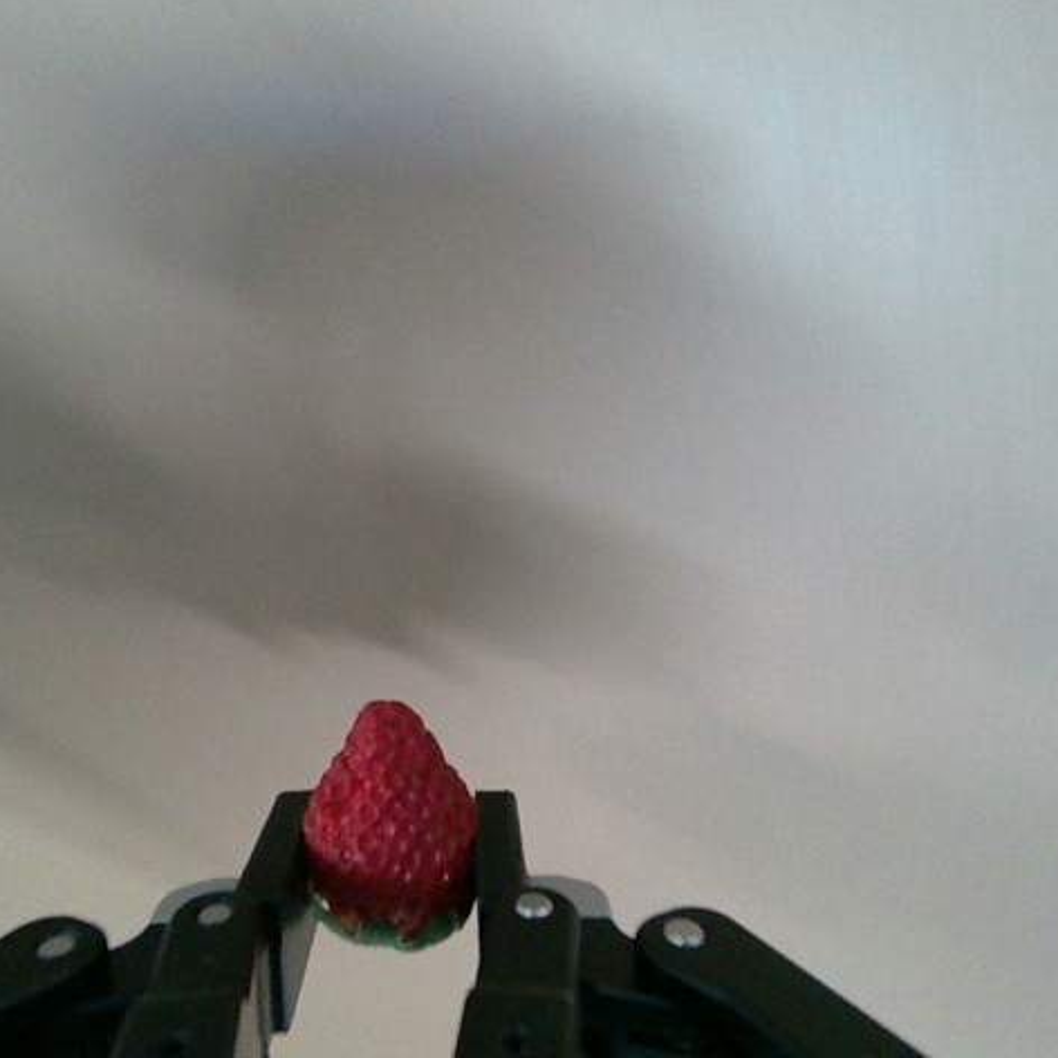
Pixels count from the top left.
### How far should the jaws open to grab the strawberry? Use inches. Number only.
1.1

